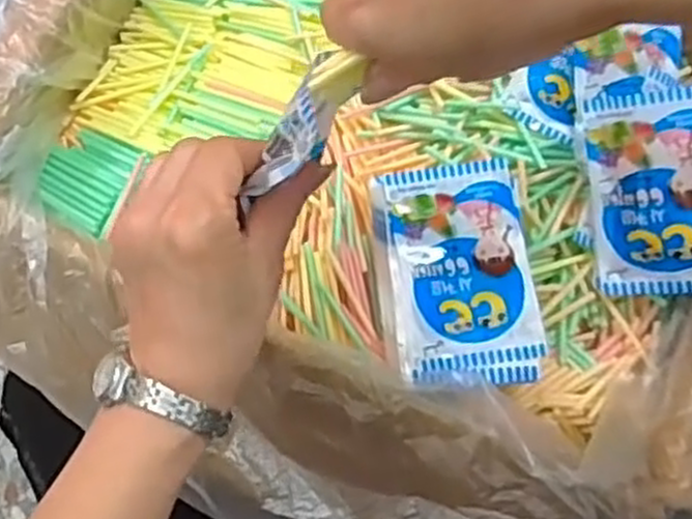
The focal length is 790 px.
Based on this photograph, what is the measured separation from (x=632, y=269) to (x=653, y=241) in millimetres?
20

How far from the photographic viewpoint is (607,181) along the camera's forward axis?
453 mm

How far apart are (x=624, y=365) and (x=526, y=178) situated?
11.2 cm

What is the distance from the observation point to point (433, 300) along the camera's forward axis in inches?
17.30

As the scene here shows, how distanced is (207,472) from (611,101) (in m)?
0.29

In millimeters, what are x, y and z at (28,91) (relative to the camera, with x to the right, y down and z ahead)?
(-184, -97, 431)

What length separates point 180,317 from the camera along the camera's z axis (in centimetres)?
31.2

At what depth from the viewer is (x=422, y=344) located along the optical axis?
0.43 m

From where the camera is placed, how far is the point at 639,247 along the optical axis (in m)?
0.45

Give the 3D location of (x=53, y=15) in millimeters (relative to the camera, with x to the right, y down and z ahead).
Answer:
(-174, -145, 440)

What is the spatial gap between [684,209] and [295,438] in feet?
0.76

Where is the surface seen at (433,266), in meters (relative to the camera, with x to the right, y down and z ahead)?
(0.045, 0.002, 0.441)

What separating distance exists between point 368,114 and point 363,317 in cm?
12.9

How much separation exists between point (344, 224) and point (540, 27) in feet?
0.81

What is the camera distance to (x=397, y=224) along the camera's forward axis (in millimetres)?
440

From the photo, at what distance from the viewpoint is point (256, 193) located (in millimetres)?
340

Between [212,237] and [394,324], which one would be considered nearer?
[212,237]

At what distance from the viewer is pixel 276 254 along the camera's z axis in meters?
0.34

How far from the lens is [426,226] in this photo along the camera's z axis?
0.45 m
